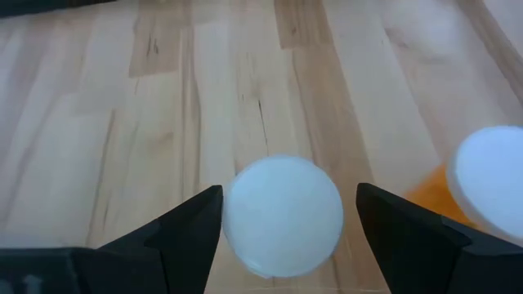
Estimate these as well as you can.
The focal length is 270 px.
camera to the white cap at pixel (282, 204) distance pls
Roughly 98 mm.
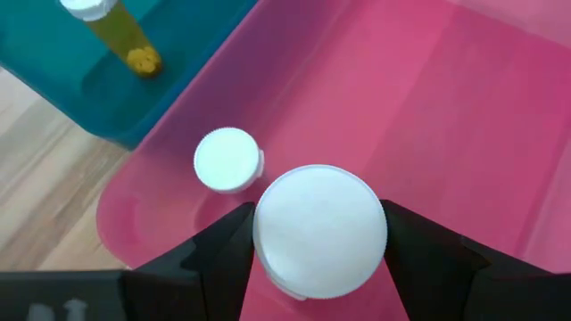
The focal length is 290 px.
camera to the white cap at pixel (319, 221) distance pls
Roughly 95 mm.
